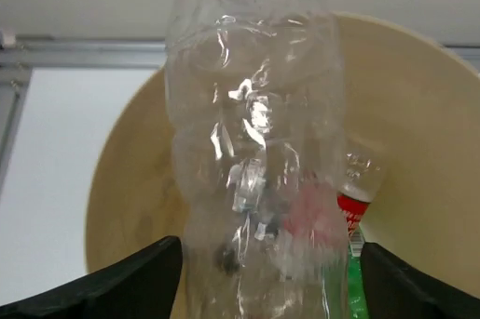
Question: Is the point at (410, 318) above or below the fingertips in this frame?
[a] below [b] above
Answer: [a] below

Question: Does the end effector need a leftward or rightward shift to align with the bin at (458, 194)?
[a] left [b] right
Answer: [b] right

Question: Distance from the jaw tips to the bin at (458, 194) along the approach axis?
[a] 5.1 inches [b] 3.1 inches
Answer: [b] 3.1 inches

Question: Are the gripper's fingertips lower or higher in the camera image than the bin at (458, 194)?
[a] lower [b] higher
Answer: [a] lower

